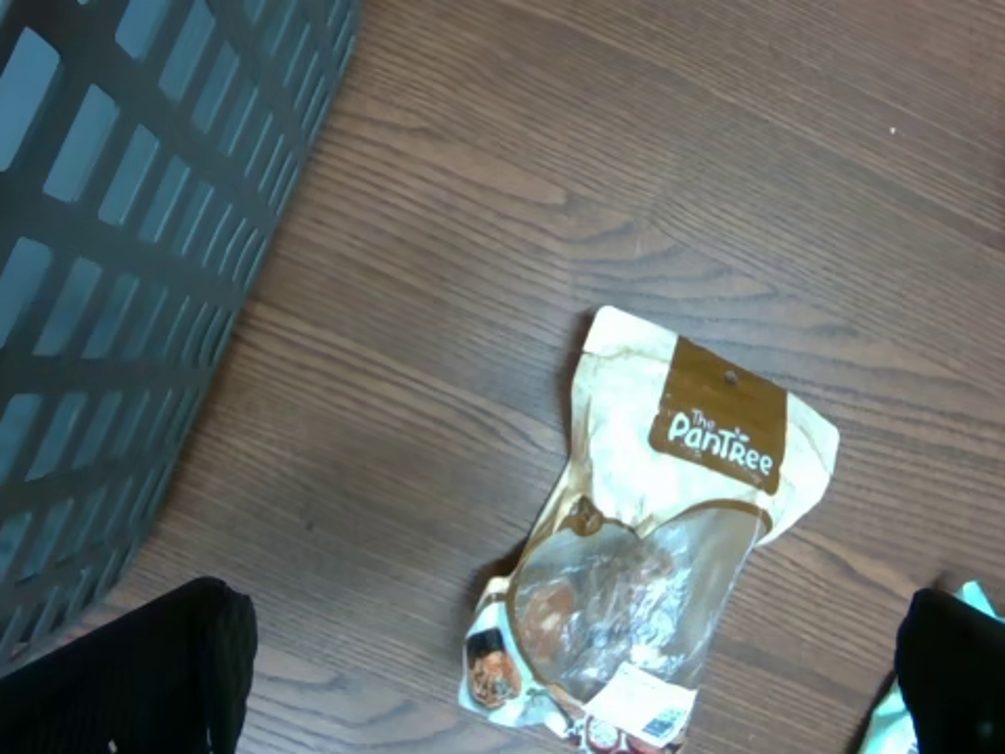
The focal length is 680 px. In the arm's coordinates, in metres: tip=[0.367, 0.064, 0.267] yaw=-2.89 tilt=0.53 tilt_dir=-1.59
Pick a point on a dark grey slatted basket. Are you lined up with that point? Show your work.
Dark grey slatted basket: pixel (109, 124)
Where the gripper would land: (492, 467)
Error right in the image ≈ -0.102 m
Error up in the image ≈ 0.098 m
Image right, in the arm's axes = (cos(yaw), sin(yaw)) = (cos(-2.89), sin(-2.89)) = (-0.969, -0.249)
Image up, in the arm's axes = (-sin(yaw), cos(yaw)) = (0.249, -0.969)
Move = error right · image right + error up · image up = -0.102 · (-0.969, -0.249) + 0.098 · (0.249, -0.969) = (0.123, -0.070) m
Goal = tip + move = (0.367, 0.064) + (0.123, -0.070) = (0.490, -0.006) m
Distance to move = √(0.123² + (-0.070)²) = 0.142 m
Lined up (within 0.02 m)? 0.142 ≥ 0.02, so no
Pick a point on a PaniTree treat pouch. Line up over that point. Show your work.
PaniTree treat pouch: pixel (704, 451)
Where the gripper would land: (492, 467)
Error right in the image ≈ 0.100 m
Error up in the image ≈ 0.011 m
Image right, in the arm's axes = (cos(yaw), sin(yaw)) = (cos(-2.89), sin(-2.89)) = (-0.969, -0.249)
Image up, in the arm's axes = (-sin(yaw), cos(yaw)) = (0.249, -0.969)
Move = error right · image right + error up · image up = 0.100 · (-0.969, -0.249) + 0.011 · (0.249, -0.969) = (-0.094, -0.036) m
Goal = tip + move = (0.367, 0.064) + (-0.094, -0.036) = (0.273, 0.028) m
Distance to move = √((-0.094)² + (-0.036)²) = 0.101 m
Lined up before the move (within 0.02 m)? 0.101 ≥ 0.02, so no
